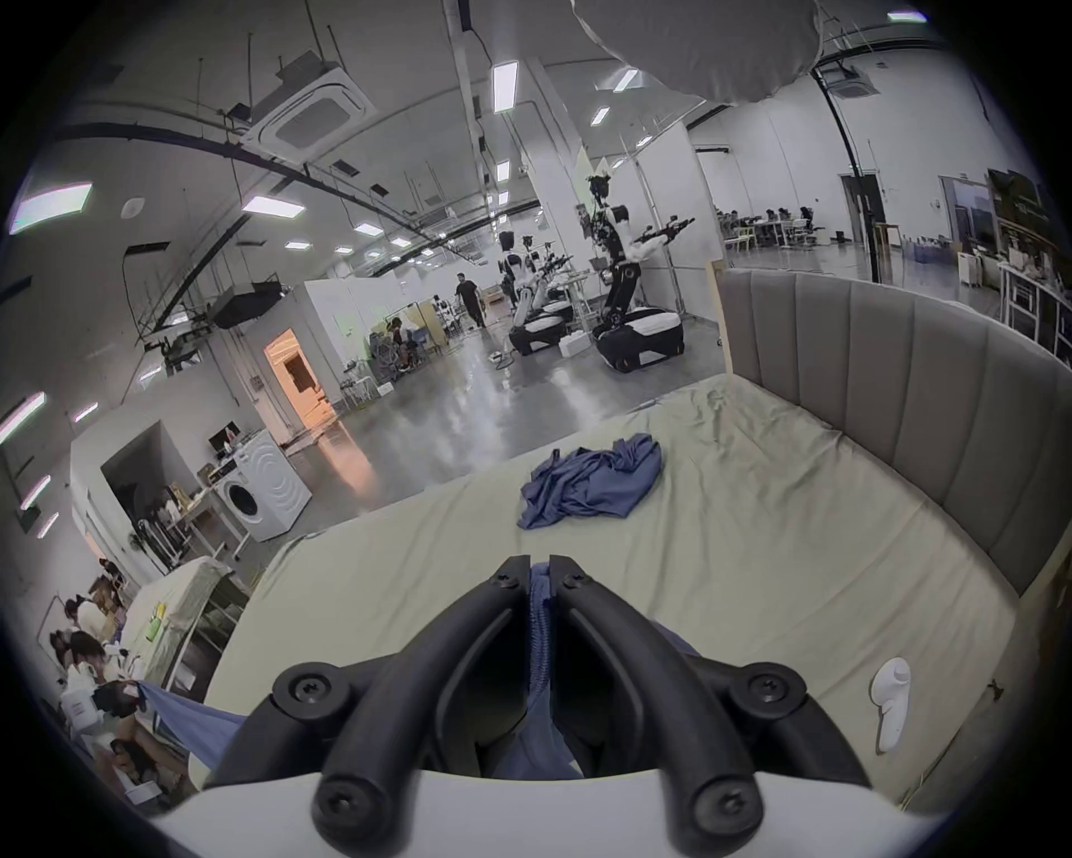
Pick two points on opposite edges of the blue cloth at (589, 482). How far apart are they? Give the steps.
True span: about 33.2 cm
Opposite edges: (522, 496), (660, 469)
Span in pixels = sqrt((660 - 522)^2 + (496 - 469)^2) = 141 px
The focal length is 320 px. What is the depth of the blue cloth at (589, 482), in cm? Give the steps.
Distance = focal length * true span / span in pixels = 320 * 33.2 / 141 = 75.3 cm
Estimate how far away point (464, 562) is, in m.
0.68
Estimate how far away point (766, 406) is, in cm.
71.0
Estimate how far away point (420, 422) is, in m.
3.35
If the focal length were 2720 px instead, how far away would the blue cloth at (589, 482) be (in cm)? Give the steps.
Distance = focal length * true span / span in pixels = 2720 * 33.2 / 141 = 640.5 cm
